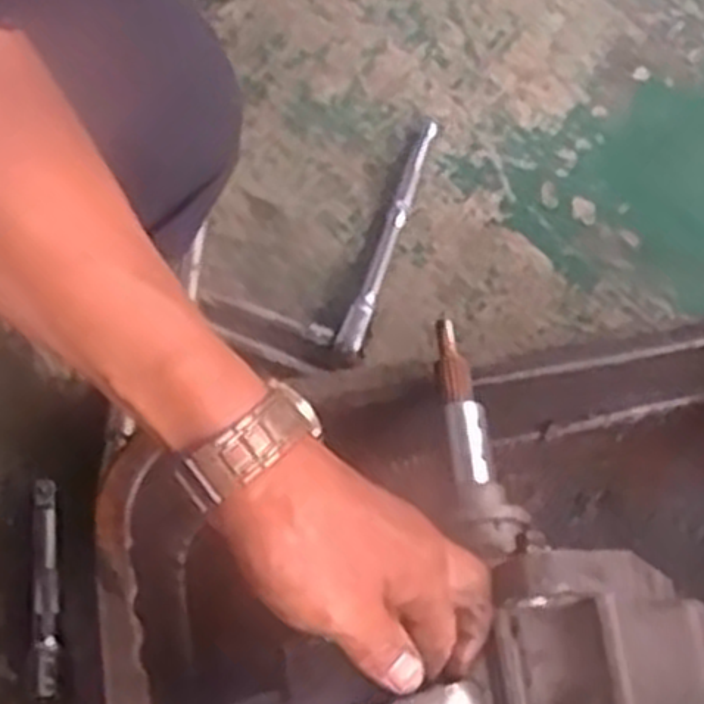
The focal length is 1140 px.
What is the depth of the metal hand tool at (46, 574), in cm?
65.4
